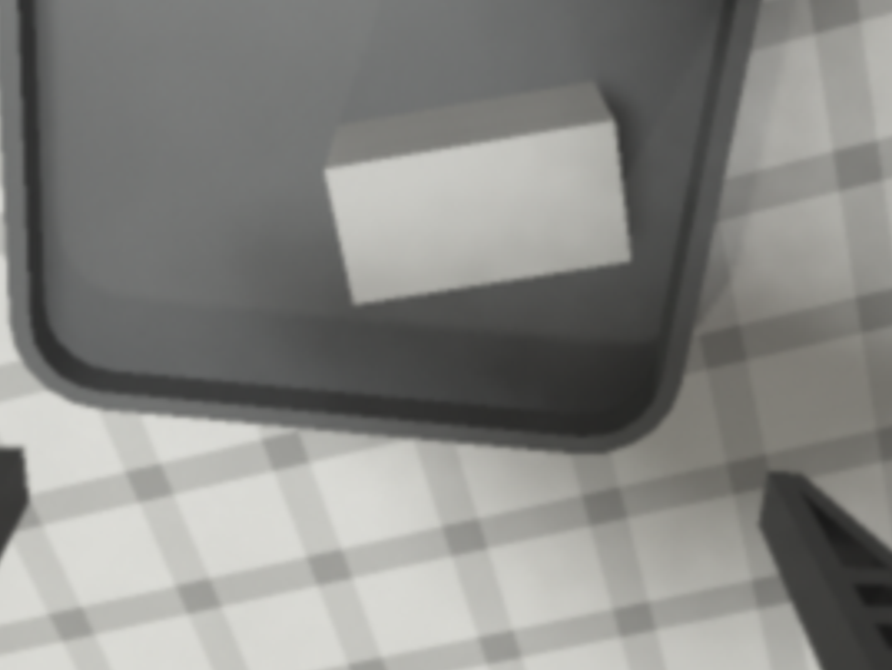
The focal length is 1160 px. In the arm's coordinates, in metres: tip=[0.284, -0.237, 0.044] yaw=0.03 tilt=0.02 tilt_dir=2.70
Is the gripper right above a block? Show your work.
Block: at (479, 194)
Going straight down, the gripper lands at: (411, 217)
Offset right in the image ≈ 0.011 m
Offset up in the image ≈ 0.005 m
Image right, in the arm's axes = (cos(yaw), sin(yaw)) = (cos(0.03), sin(0.03)) = (1.000, 0.030)
Image up, in the arm's axes = (-sin(yaw), cos(yaw)) = (-0.030, 1.000)
Move = offset right × image right + offset up × image up = 0.011 × (1.000, 0.030) + 0.005 × (-0.030, 1.000) = (0.011, 0.005) m
Goal = tip + move = (0.284, -0.237) + (0.011, 0.005) = (0.295, -0.232) m
Distance to move = √(0.011² + 0.005²) = 0.012 m
Lined up (within 0.02 m)? 0.012 < 0.02, so yes
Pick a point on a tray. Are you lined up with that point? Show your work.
Tray: at (319, 14)
Going straight down, the gripper lands at: (411, 217)
Offset right in the image ≈ -0.018 m
Offset up in the image ≈ 0.029 m
Image right, in the arm's axes = (cos(yaw), sin(yaw)) = (cos(0.03), sin(0.03)) = (1.000, 0.030)
Image up, in the arm's axes = (-sin(yaw), cos(yaw)) = (-0.030, 1.000)
Move = offset right × image right + offset up × image up = -0.018 × (1.000, 0.030) + 0.029 × (-0.030, 1.000) = (-0.019, 0.028) m
Goal = tip + move = (0.284, -0.237) + (-0.019, 0.028) = (0.265, -0.209) m
Distance to move = √((-0.019)² + 0.028²) = 0.034 m
Lined up (within 0.02 m)? 0.034 ≥ 0.02, so no
